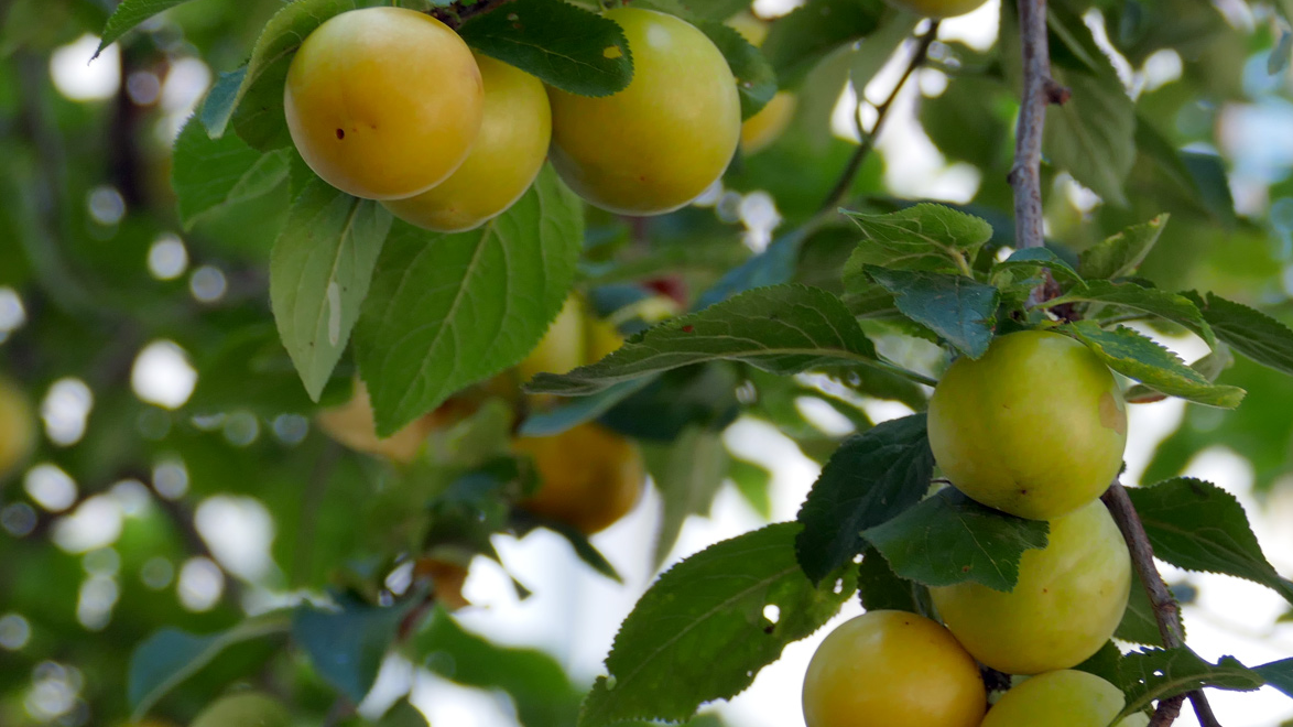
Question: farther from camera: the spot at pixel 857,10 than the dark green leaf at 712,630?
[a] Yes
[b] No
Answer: a

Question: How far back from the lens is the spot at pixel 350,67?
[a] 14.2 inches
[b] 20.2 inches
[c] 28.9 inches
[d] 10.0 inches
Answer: a

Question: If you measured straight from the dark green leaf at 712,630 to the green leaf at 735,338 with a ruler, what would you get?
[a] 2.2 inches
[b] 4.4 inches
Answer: a

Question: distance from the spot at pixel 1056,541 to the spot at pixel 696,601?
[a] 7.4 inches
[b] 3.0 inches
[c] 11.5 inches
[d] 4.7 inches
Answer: b

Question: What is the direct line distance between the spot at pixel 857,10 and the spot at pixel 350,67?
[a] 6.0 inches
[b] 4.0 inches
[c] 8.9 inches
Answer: c

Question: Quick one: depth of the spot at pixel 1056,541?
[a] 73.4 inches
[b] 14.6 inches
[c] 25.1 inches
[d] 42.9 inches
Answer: b

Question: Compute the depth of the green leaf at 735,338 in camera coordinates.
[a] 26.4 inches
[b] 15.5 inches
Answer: b

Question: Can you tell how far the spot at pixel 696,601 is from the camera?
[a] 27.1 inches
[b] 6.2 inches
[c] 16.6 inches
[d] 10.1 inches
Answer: c

